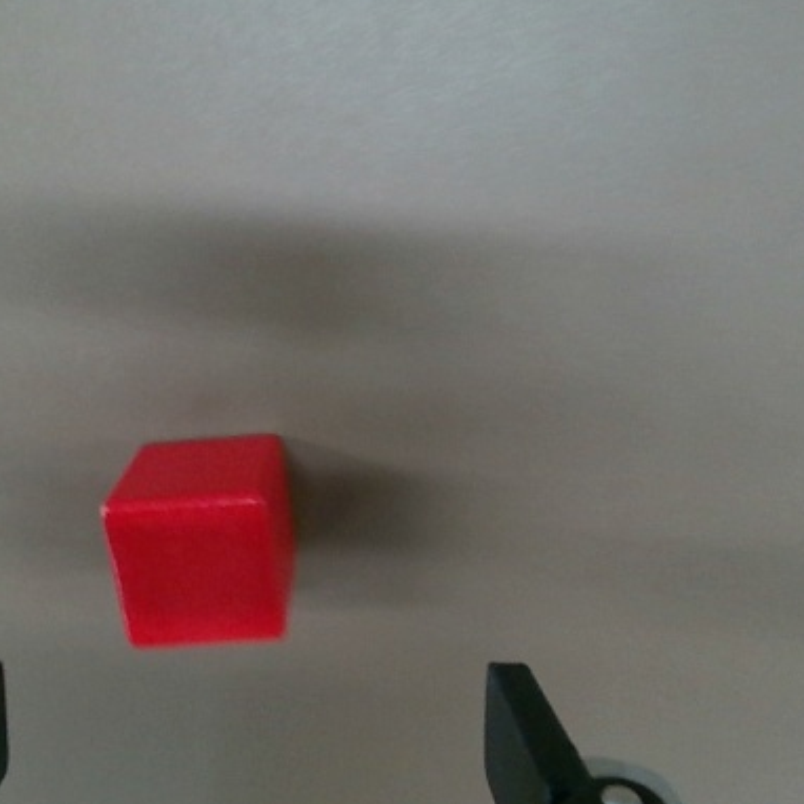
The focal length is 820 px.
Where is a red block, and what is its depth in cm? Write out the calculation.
Location: (198, 539)
Edges: (191, 441), (207, 645)
Size in pixels = √((207 - 191)² + (645 - 441)²) = 205 px
True size ≈ 6.4 cm
Distance = focal length · true size / size in pixels = 820 · 6.4 / 205 = 25.6 cm
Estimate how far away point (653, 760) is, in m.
0.310
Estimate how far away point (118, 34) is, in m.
0.239
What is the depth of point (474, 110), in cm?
24.0
